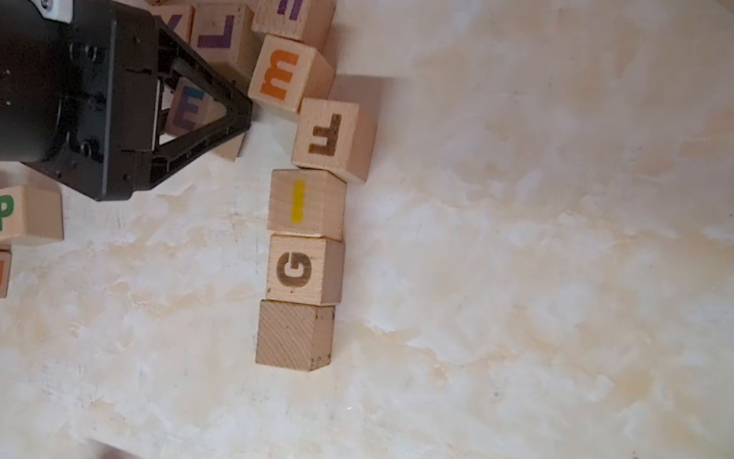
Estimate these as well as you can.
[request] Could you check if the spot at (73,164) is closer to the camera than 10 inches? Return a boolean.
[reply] true
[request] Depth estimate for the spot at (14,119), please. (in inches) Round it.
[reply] It's 7 inches away.
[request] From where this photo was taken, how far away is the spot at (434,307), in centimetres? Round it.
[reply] Looks like 26 centimetres.
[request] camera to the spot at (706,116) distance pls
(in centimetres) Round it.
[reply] 24 centimetres or so.
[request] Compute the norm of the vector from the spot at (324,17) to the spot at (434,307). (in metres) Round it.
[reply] Close to 0.15 metres.
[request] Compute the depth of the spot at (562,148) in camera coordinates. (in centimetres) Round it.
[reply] That's 26 centimetres.
